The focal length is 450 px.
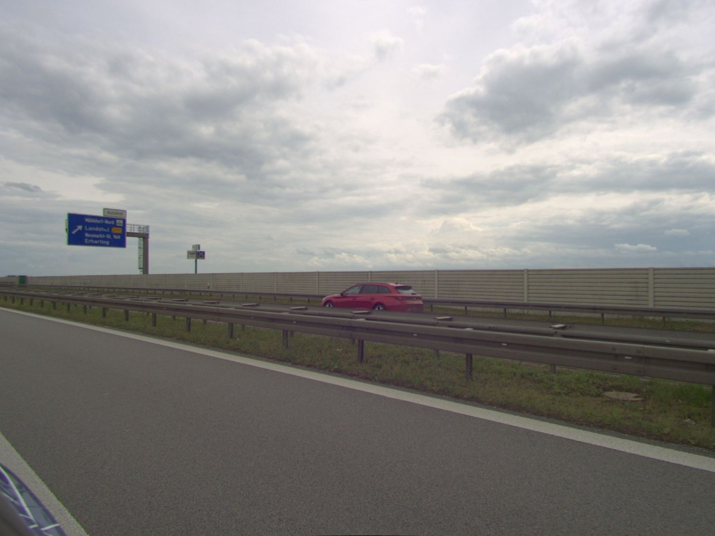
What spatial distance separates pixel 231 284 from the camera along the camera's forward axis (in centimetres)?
3920

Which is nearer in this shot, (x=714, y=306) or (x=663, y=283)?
(x=714, y=306)

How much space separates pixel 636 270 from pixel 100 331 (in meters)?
18.8

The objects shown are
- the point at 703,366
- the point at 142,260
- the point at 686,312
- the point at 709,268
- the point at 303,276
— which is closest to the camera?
the point at 703,366

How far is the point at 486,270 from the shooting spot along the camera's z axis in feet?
71.7

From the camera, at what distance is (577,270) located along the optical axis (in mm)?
18922

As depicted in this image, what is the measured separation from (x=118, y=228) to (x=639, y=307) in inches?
2125

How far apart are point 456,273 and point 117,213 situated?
45.8 metres

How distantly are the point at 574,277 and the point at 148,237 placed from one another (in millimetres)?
51783

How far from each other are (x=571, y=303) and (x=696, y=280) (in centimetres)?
450

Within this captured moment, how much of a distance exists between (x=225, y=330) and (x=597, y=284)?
49.2 feet

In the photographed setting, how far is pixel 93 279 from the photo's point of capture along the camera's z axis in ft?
212

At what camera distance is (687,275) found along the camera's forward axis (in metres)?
16.2

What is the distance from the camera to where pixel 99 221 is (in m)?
52.2

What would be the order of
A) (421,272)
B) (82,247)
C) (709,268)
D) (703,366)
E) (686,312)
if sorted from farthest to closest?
1. (82,247)
2. (421,272)
3. (709,268)
4. (686,312)
5. (703,366)

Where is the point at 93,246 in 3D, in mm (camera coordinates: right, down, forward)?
(-30105, -2378, 51656)

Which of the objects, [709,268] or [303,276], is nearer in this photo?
[709,268]

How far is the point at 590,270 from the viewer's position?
60.9 feet

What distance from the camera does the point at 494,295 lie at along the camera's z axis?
70.1 ft

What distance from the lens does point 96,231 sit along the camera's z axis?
170ft

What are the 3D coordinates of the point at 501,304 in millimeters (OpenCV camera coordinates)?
(6333, 1563, 19389)

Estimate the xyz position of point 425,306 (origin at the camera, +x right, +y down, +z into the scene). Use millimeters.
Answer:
(2332, 1266, 15193)

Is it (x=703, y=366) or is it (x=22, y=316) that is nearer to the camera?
(x=703, y=366)
